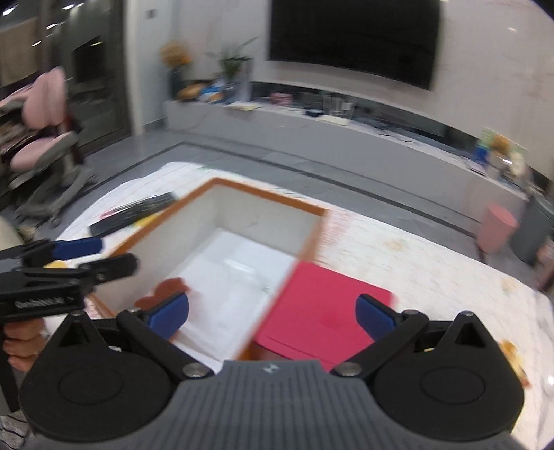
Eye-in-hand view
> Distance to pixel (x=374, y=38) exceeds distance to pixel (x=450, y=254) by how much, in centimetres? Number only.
71
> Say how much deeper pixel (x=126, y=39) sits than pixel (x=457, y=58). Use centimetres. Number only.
54
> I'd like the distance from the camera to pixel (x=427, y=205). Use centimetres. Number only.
144
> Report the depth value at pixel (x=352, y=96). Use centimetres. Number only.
160
